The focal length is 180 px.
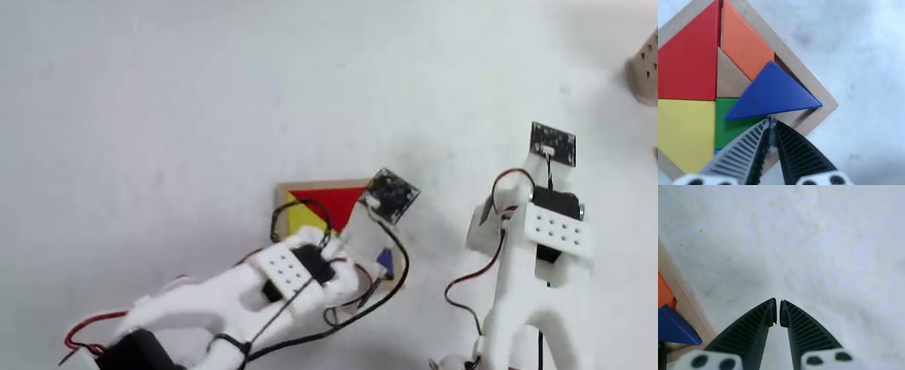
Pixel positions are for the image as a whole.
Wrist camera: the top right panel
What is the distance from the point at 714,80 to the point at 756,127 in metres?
0.039

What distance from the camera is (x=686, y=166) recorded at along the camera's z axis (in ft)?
0.364

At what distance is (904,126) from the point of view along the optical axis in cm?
12.9

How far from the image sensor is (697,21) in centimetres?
10.8

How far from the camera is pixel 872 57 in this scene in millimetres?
122

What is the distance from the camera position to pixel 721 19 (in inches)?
4.37

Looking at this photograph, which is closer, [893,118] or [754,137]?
[754,137]

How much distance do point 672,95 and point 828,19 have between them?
11.1 cm

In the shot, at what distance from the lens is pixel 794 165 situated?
0.088 m

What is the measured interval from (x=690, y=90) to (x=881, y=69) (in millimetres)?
128

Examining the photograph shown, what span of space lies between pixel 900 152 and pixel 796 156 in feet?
0.303

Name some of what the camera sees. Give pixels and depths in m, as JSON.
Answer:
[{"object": "red triangle", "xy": [689, 54], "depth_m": 0.108}, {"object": "tray", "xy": [758, 28], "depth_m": 0.111}, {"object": "plain white table", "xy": [862, 57], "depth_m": 0.122}]

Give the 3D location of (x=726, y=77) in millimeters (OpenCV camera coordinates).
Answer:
(-32, -8, 109)

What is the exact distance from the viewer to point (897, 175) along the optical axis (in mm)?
133

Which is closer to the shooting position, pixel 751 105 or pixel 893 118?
pixel 751 105

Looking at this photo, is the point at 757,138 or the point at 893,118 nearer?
the point at 757,138

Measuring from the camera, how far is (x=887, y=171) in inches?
5.19

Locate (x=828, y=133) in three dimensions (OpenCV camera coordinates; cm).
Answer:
(3.6, 3.1, 12.4)
